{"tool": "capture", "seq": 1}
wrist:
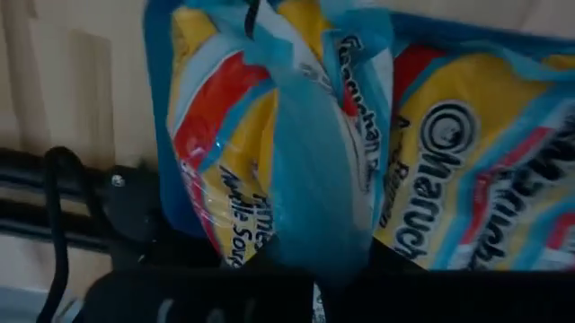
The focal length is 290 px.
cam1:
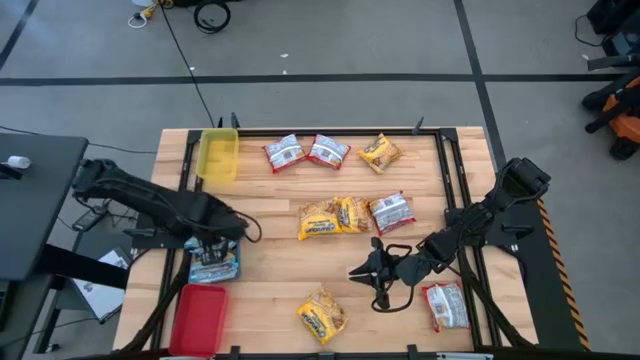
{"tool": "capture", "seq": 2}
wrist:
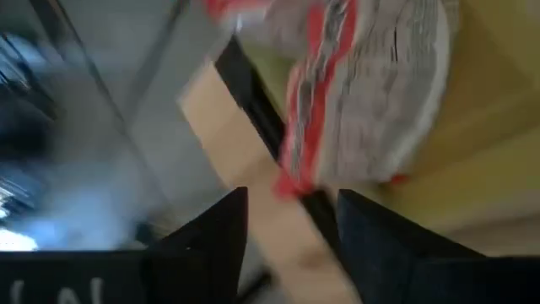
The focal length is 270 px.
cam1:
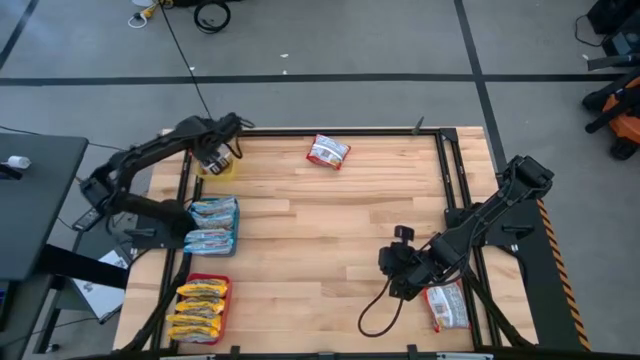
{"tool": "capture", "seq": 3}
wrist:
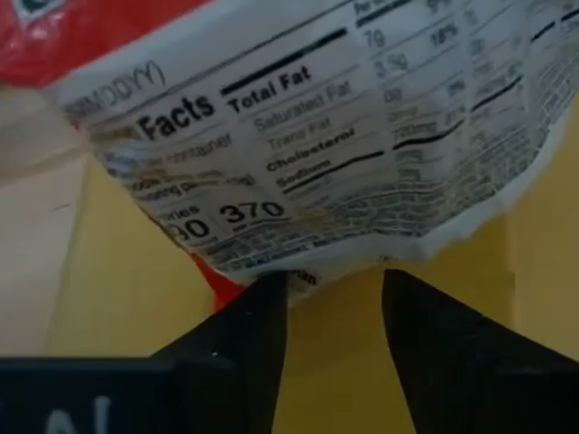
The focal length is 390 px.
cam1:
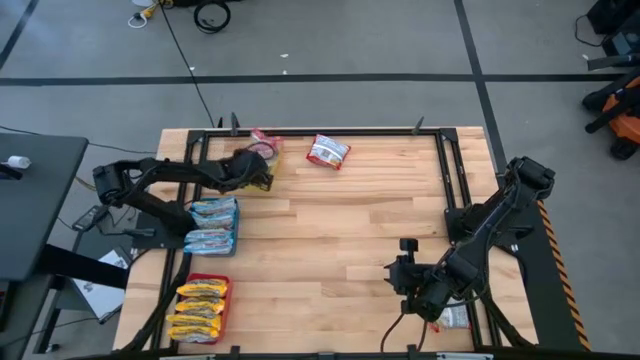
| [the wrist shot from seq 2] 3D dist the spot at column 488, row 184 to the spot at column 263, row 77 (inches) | 7.7 |
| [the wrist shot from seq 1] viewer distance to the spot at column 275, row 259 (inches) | 2.5 |
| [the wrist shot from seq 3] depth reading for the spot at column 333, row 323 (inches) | 5.2 |
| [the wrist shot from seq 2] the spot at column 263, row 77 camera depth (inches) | 10.2 |
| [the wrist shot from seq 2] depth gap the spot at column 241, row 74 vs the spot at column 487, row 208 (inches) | 3.2 |
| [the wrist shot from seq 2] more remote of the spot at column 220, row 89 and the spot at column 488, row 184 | spot at column 220, row 89 |
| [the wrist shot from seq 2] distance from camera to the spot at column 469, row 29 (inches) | 6.6 |
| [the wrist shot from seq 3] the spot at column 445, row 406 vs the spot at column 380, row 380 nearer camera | spot at column 445, row 406 |
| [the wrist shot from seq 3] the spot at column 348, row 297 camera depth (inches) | 5.3 |
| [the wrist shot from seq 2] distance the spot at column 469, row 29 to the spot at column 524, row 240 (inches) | 5.6 |
